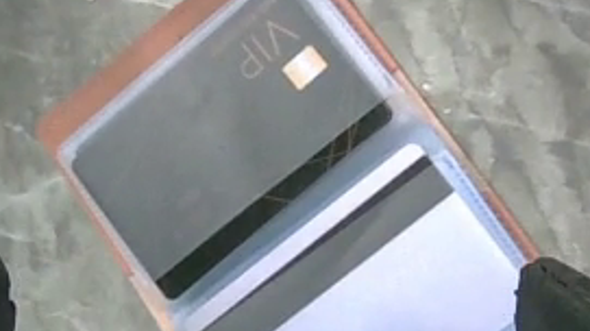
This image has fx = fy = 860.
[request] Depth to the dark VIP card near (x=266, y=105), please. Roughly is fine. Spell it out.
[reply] Twenty-five centimetres.
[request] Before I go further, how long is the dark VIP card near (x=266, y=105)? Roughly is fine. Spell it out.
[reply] Nine centimetres.
